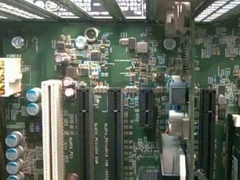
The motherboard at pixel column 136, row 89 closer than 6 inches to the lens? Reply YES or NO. NO
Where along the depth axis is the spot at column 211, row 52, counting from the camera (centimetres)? I'd say 20.2 centimetres.
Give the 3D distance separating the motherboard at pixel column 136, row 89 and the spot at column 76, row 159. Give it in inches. About 2.5 inches apart.
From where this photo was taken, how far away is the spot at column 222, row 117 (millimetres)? 204 millimetres or so.
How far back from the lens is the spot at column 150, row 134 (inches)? The camera is 8.3 inches from the spot at column 150, row 134.
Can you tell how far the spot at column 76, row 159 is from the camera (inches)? Somewhere near 8.5 inches.
